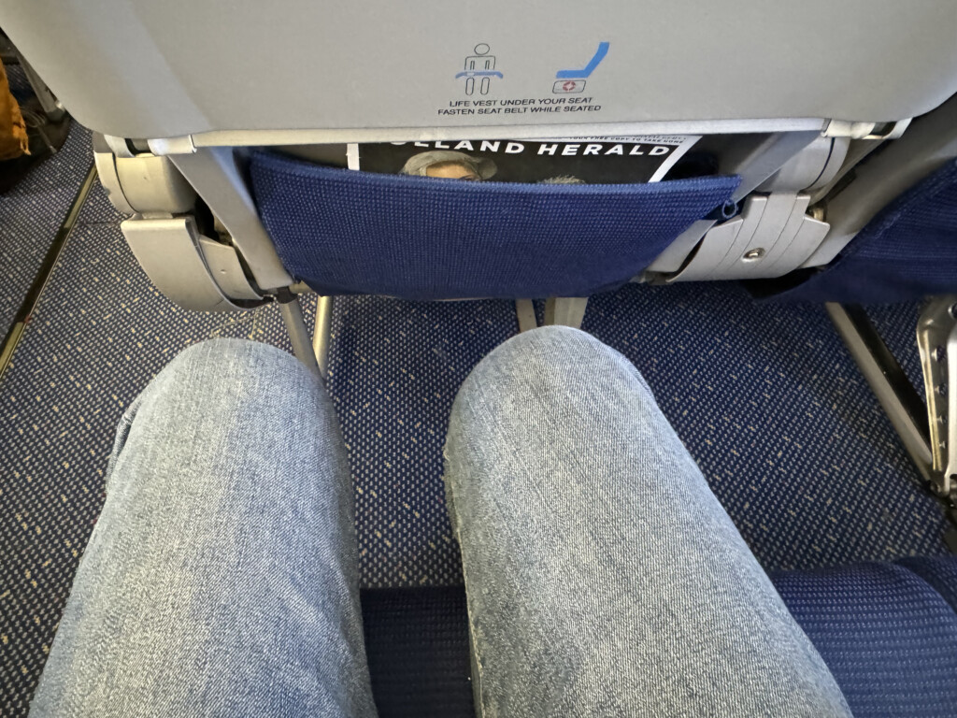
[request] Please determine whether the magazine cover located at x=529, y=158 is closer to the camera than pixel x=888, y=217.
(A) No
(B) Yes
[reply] B
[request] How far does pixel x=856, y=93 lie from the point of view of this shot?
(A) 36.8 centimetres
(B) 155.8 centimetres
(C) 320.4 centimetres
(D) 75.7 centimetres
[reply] A
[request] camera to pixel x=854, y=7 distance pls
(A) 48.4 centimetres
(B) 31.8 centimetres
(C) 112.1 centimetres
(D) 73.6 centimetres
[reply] B
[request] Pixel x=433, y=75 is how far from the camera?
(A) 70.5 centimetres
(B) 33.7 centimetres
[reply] B
